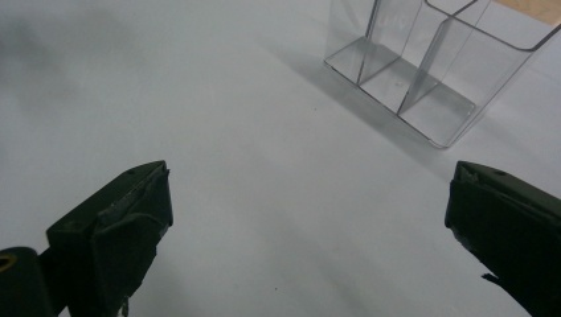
nearer of the spot at pixel 504,182 and the spot at pixel 447,49	The spot at pixel 504,182.
depth order the spot at pixel 324,139 vs the spot at pixel 80,225 - farther	The spot at pixel 324,139.
sensor-to-spot at pixel 16,189 distance	7.9 inches.
depth of the spot at pixel 336,229	7.1 inches.
depth reading for the spot at pixel 167,94	9.6 inches.
